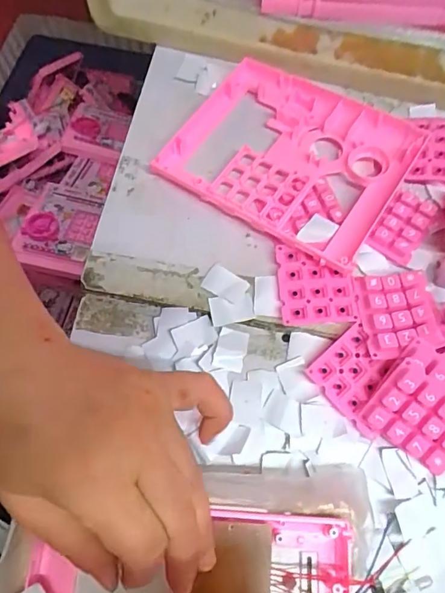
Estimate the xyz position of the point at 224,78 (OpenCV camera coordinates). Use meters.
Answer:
(0.002, -0.176, 0.374)

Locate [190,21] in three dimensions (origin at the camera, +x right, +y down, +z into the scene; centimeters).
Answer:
(-2.6, -22.7, 38.4)

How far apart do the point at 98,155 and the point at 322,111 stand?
1.878ft

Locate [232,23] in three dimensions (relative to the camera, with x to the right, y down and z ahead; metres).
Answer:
(0.008, -0.227, 0.386)

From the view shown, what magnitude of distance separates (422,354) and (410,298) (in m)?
0.040

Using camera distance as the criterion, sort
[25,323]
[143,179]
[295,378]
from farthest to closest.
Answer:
[143,179] → [295,378] → [25,323]

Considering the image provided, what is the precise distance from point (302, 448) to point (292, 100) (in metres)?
0.264

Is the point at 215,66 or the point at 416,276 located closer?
the point at 416,276

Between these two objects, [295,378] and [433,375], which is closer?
[433,375]

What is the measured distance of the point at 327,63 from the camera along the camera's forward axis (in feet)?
1.237

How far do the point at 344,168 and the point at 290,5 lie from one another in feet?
0.479

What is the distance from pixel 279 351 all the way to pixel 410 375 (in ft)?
0.276

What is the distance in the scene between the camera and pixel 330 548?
248 millimetres

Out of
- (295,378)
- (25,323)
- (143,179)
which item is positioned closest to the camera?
(25,323)

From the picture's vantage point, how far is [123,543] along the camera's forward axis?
0.184 m

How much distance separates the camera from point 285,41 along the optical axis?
1.263 ft

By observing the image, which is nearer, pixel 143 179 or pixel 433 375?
pixel 433 375

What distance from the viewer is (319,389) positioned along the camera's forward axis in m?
0.298

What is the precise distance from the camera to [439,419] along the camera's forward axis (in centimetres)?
27.5

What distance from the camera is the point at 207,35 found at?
0.389 metres

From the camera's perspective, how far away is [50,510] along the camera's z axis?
199mm

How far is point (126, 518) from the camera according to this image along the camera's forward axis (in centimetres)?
18.3

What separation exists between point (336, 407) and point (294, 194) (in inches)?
5.95
